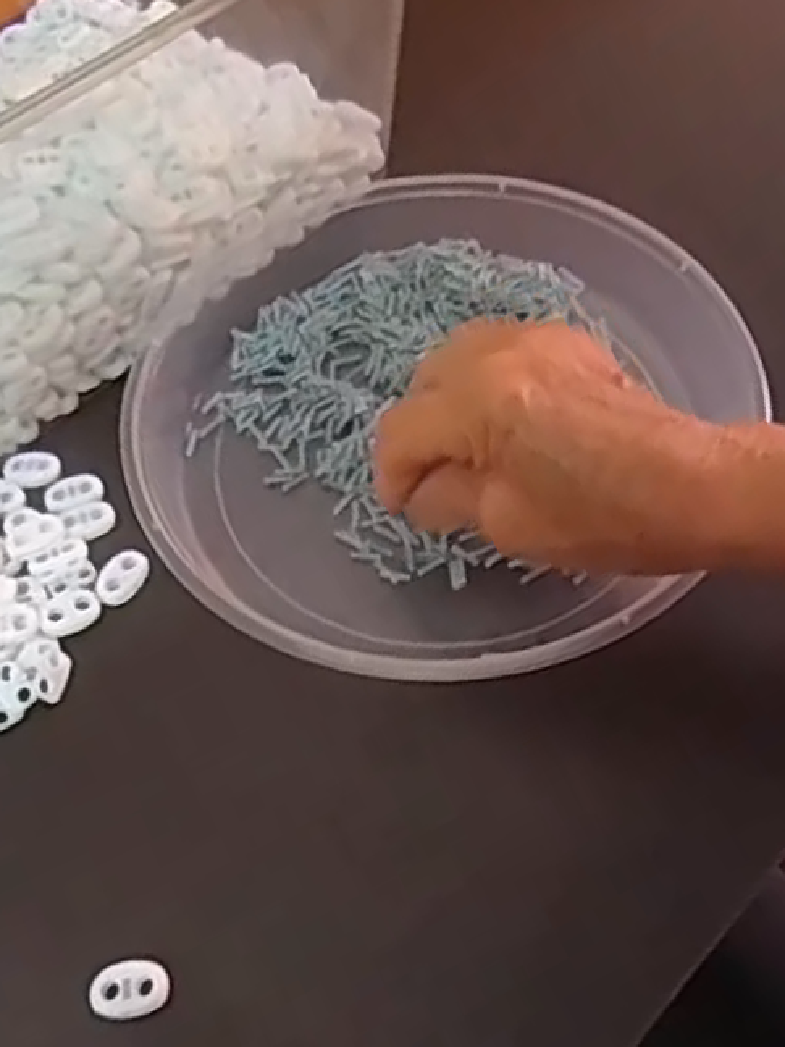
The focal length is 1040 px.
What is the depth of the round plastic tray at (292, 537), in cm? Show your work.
Endpoints: (121, 412), (771, 412)
Actual span ≈ 25.5 cm
Span in pixels = 771 − 121 = 650 px
Distance from the camera = focal length × actual span / span in pixels = 1040 × 25.5 / 650 = 40.8 cm
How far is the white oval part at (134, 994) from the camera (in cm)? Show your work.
Endpoints: (88, 990), (171, 990)
Actual span ≈ 2.5 cm
Span in pixels = 171 − 88 = 83 px
Distance from the camera = focal length × actual span / span in pixels = 1040 × 2.5 / 83 = 31.3 cm
